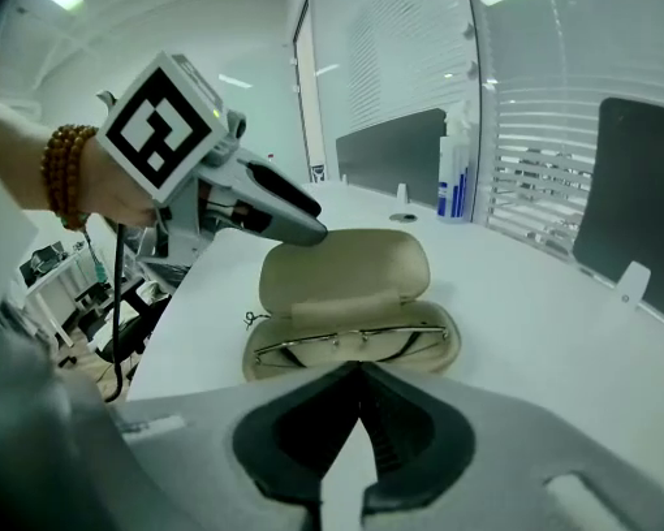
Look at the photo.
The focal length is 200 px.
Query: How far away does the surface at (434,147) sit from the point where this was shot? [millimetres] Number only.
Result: 385
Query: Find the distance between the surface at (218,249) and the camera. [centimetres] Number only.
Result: 45.8
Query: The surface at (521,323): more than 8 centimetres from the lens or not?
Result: yes
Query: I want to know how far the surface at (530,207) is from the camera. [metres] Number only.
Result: 0.241
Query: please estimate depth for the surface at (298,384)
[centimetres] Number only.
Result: 7.9
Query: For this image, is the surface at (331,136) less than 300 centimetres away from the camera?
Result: yes
